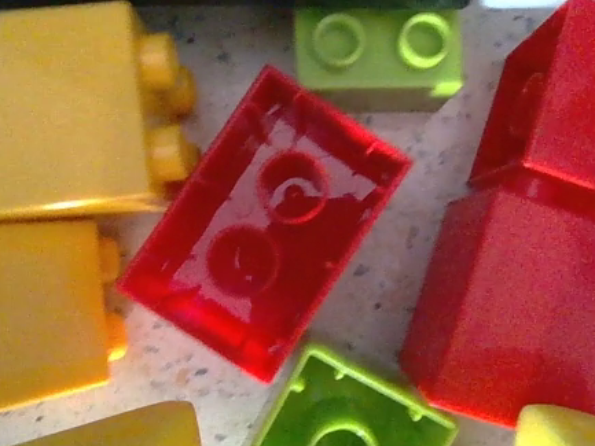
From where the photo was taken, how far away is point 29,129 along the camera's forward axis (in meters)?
0.088

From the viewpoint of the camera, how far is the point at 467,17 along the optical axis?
0.390 ft

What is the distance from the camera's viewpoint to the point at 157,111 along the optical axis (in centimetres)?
9.6

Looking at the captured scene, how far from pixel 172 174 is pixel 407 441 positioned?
6.4 cm

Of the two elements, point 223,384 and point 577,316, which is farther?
point 223,384

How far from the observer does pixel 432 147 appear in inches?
4.64

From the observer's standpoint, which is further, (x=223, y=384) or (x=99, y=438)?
(x=223, y=384)

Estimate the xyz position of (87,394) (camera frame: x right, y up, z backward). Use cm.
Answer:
(-4.4, -3.7, -11.7)

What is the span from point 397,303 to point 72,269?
66 millimetres

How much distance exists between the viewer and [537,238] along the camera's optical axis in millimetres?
86

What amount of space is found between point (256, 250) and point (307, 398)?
32 millimetres

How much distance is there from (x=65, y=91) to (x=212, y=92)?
1.45 inches

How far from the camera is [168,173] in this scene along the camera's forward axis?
0.092 m

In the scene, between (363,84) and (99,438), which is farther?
(363,84)

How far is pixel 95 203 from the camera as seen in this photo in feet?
0.292

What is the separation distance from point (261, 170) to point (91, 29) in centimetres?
3.5

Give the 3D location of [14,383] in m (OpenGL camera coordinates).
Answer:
(-0.048, -0.027, -0.094)

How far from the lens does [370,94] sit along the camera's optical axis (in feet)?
0.342

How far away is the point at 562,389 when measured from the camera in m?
0.085

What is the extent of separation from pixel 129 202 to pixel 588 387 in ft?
0.273

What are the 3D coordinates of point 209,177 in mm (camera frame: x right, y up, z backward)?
(-15, 8, -97)
